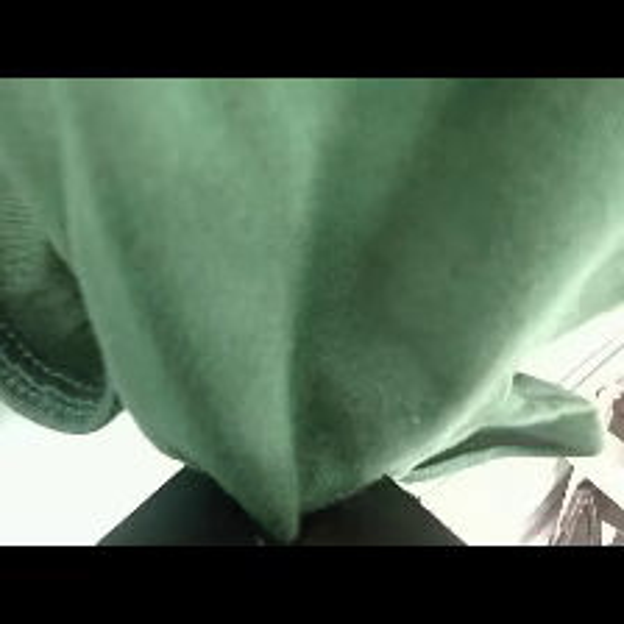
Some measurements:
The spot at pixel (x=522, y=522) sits 45.9 cm from the camera.
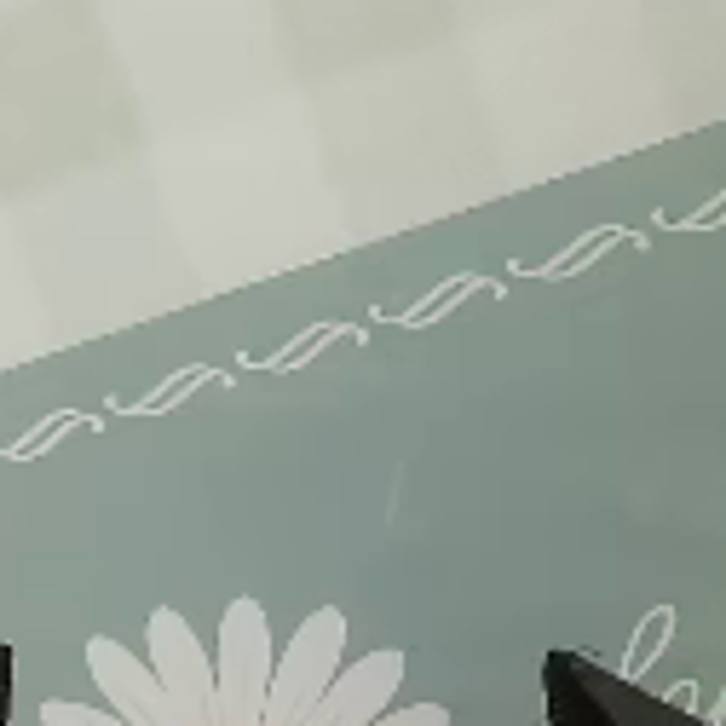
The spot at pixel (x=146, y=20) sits 33.0 cm from the camera.
